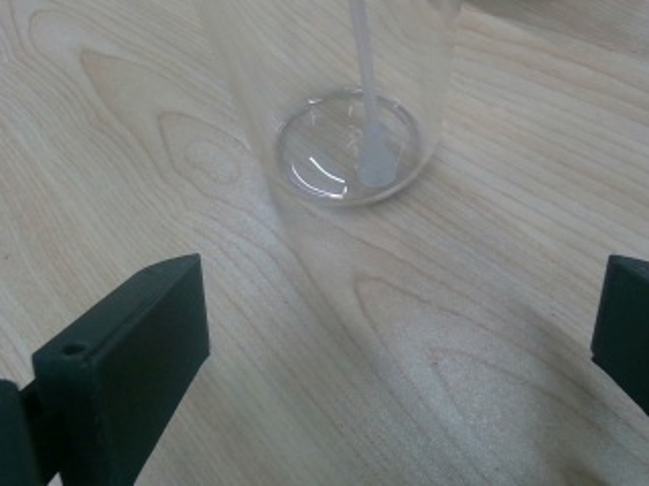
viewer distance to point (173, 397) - 8.2 cm
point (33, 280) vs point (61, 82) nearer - Point (33, 280)
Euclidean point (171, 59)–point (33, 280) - 9.8 cm
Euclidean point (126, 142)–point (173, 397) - 11.0 cm
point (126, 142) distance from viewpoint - 16.1 cm
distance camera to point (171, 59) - 18.1 cm
